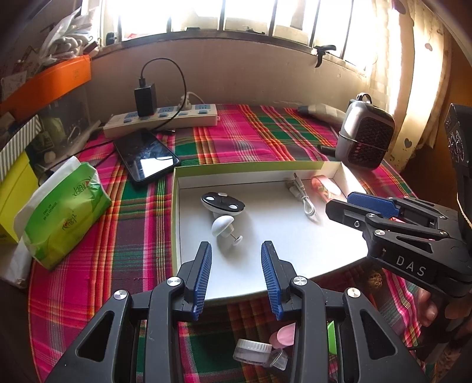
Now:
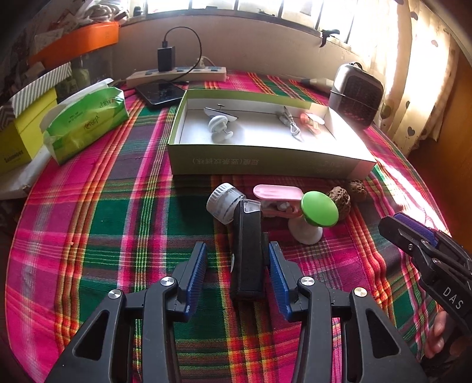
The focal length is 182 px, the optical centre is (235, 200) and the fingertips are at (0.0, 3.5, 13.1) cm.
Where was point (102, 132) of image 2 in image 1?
[84, 230]
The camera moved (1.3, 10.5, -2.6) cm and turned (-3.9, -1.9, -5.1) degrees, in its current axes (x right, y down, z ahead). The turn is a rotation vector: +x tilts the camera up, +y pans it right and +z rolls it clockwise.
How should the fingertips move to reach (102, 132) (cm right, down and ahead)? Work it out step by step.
Match in image 1: (84, 230)
Lens distortion: too large to triangulate
Depth by eye ≈ 19.1 cm
Right of the camera ≈ -18.7 cm
Down from the camera ≈ -9.5 cm
Offset = (right, down, depth) - fingertips = (-18.7, -9.5, 19.1) - (0.0, 3.5, 13.1) = (-18.7, -13.0, 6.0) cm
Would the fingertips close on that exact spot? no
